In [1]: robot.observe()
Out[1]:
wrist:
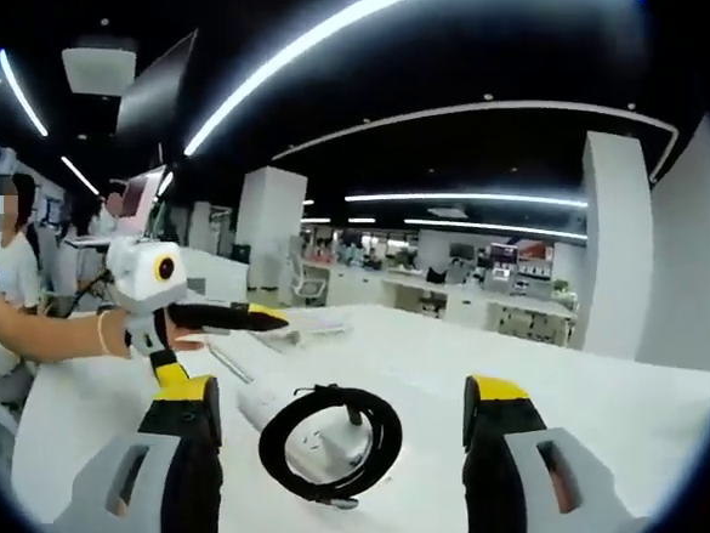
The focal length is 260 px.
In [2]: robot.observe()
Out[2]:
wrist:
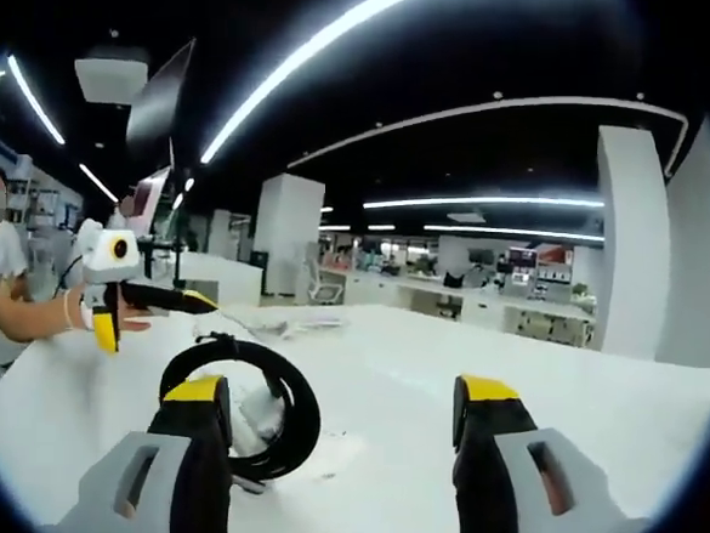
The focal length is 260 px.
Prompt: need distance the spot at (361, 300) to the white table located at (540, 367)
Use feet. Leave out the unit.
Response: 8.8

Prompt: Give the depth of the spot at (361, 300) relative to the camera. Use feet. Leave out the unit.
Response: 10.1

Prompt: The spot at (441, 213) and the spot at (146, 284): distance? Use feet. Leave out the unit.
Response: 17.2

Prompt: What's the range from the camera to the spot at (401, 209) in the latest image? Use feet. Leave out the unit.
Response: 16.8

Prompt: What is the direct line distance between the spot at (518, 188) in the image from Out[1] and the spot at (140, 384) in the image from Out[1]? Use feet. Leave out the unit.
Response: 15.9

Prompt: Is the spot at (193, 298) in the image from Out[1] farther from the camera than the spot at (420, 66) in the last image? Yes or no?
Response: No

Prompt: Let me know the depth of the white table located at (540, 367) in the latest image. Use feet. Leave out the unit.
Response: 1.4

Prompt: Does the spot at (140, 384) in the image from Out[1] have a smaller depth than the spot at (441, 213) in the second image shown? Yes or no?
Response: Yes

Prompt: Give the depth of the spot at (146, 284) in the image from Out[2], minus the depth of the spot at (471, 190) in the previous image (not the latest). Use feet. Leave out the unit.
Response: -12.9

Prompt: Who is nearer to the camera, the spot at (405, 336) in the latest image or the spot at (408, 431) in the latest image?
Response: spot at (408, 431) in the latest image

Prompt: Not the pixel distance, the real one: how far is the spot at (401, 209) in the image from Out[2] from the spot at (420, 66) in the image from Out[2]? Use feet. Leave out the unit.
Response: 11.1

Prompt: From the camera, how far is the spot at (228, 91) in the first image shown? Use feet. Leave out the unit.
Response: 7.6

